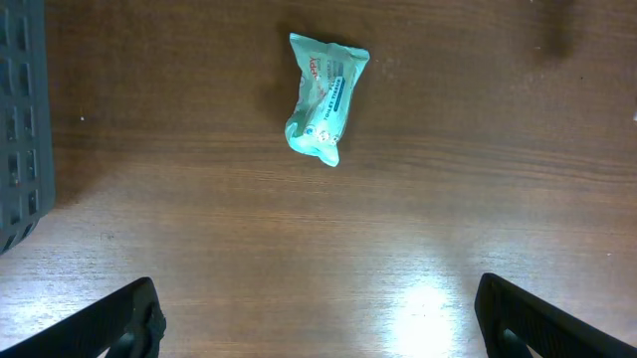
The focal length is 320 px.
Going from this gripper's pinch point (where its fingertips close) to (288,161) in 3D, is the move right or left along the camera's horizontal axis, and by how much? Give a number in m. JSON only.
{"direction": "left", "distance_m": 0.034}

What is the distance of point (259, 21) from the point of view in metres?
0.334

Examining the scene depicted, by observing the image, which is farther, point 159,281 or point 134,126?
point 159,281

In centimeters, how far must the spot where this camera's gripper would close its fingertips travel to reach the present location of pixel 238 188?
28.2

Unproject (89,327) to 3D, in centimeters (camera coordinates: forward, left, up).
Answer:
(6.8, 4.9, -3.1)

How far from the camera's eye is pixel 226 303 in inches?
15.10

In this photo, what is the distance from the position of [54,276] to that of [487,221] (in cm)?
51.2

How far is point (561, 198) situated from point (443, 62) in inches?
9.52

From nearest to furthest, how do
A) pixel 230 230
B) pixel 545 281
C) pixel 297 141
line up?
pixel 297 141
pixel 230 230
pixel 545 281

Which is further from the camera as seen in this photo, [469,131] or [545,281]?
[545,281]

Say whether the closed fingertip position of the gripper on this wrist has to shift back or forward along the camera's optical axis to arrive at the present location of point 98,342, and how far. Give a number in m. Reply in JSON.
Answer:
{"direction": "back", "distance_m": 0.025}

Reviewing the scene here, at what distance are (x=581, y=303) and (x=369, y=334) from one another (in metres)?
0.310

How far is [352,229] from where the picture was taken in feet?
1.272

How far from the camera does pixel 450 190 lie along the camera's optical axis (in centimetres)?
39.5

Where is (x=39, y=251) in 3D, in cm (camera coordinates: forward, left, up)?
(34.6, 30.3, -7.7)

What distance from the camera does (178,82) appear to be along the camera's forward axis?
1.097 ft

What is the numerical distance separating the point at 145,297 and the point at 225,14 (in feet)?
1.042

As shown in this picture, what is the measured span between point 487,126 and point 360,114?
0.515ft

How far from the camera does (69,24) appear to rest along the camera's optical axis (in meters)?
0.313

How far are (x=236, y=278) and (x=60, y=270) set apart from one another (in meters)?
0.190

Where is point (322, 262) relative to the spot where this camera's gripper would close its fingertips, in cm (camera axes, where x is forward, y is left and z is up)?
(29.5, -0.5, -6.5)

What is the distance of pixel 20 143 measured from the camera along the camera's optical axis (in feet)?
0.924

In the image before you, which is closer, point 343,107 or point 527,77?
point 343,107

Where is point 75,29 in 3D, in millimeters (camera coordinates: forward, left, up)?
(314, 240, 148)

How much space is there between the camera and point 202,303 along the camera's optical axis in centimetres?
38.0

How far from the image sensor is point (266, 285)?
386mm

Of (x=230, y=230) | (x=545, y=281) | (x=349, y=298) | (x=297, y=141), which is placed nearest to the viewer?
(x=297, y=141)
